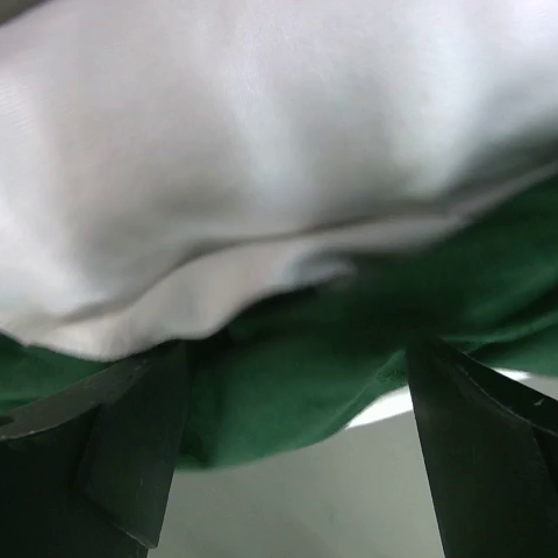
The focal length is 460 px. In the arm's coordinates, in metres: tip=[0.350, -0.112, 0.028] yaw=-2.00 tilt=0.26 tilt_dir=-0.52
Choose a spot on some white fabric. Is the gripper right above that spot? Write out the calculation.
White fabric: pixel (141, 167)
Where the gripper would land: (298, 338)
Offset right in the image ≈ -0.030 m
Offset up in the image ≈ 0.069 m
Image right, in the arm's axes = (cos(yaw), sin(yaw)) = (cos(-2.00), sin(-2.00)) = (-0.416, -0.909)
Image up, in the arm's axes = (-sin(yaw), cos(yaw)) = (0.909, -0.416)
Move = offset right × image right + offset up × image up = -0.030 × (-0.416, -0.909) + 0.069 × (0.909, -0.416) = (0.075, -0.001) m
New position = tip + move = (0.350, -0.112) + (0.075, -0.001) = (0.425, -0.113) m
Distance to move = √(0.075² + (-0.001)²) = 0.075 m
Lined up (within 0.02 m)? 0.075 ≥ 0.02, so no
